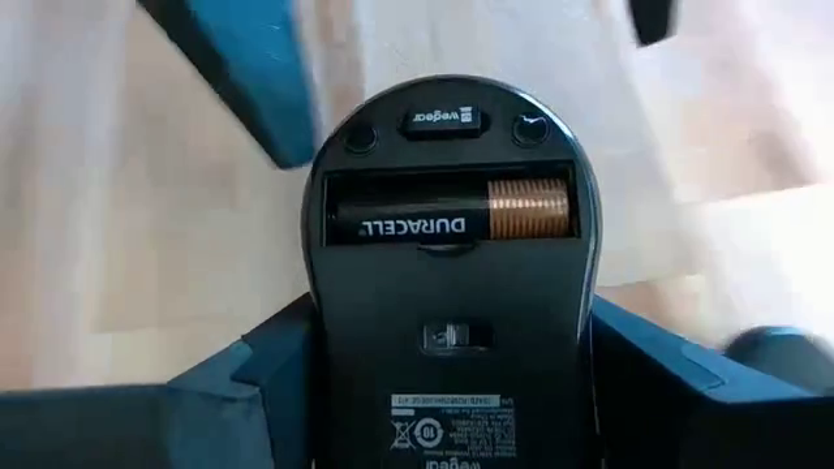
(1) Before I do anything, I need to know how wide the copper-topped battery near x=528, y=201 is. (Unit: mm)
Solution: Around 16 mm
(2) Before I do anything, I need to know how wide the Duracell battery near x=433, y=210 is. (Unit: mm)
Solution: Around 14 mm
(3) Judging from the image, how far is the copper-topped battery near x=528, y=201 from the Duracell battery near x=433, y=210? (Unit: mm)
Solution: Around 20 mm
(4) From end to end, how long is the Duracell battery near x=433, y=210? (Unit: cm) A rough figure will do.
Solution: Around 5 cm
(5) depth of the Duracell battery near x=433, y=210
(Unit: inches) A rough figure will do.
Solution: Around 3 in
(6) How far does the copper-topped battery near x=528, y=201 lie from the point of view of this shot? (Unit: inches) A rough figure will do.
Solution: Around 3 in
